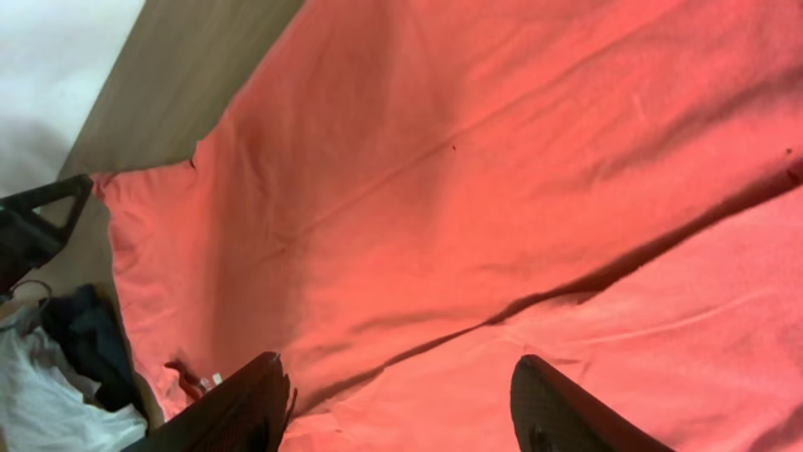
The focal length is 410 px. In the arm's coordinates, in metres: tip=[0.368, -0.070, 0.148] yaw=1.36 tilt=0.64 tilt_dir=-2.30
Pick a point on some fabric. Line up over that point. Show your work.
Fabric: pixel (464, 152)
Going straight down, the gripper lands at: (553, 259)
Offset right in the picture ≈ -0.054 m
Offset up in the picture ≈ 0.059 m
Picture right, in the arm's axes = (cos(yaw), sin(yaw)) = (cos(1.36), sin(1.36)) = (0.209, 0.978)
Picture up, in the arm's axes = (-sin(yaw), cos(yaw)) = (-0.978, 0.209)
Move = offset right × picture right + offset up × picture up = -0.054 × (0.209, 0.978) + 0.059 × (-0.978, 0.209) = (-0.069, -0.040) m
New position = tip + move = (0.368, -0.070) + (-0.069, -0.040) = (0.299, -0.110) m
Distance to move = √((-0.069)² + (-0.040)²) = 0.080 m
Lined up already (within 0.02 m)? 0.080 ≥ 0.02, so no
